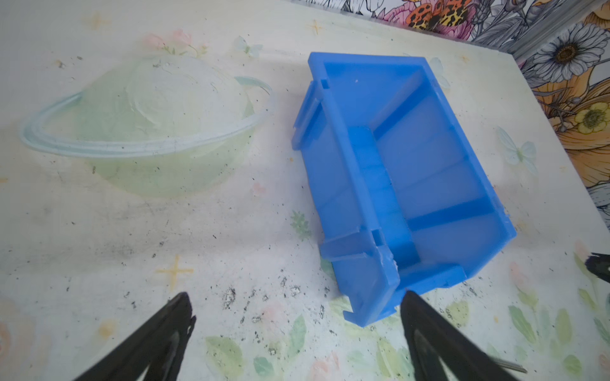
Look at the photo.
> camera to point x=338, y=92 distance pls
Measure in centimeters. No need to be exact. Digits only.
26
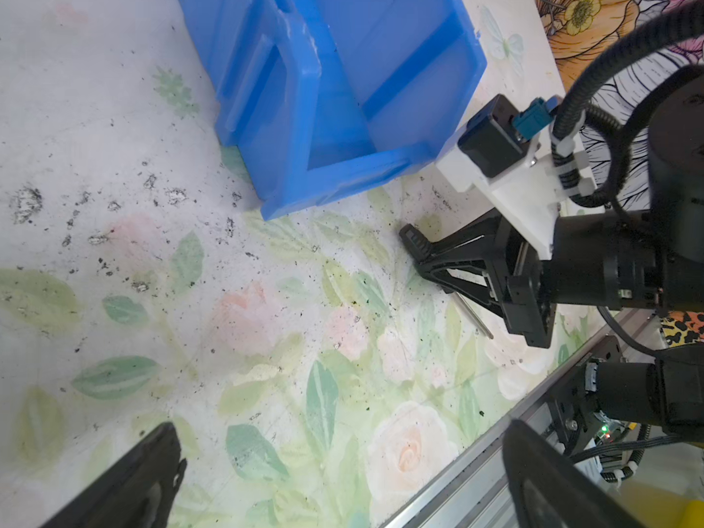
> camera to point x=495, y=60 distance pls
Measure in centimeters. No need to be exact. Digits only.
47
